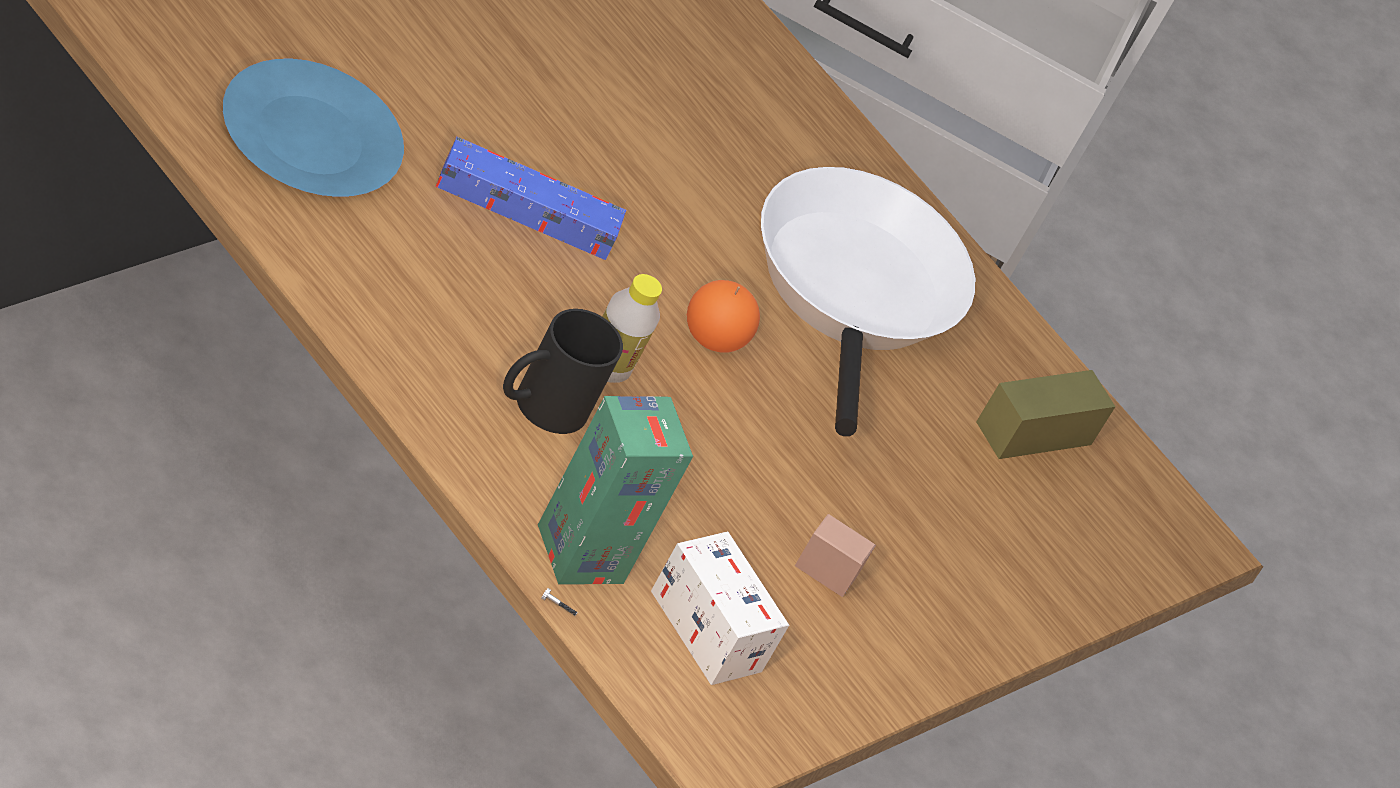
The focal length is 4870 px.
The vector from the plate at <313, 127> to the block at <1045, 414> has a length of 0.80 m.
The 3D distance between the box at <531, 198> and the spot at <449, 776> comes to 0.95 m.
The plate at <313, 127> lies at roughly 4.93 m from the camera.
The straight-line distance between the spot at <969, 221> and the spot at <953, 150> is 0.10 m.
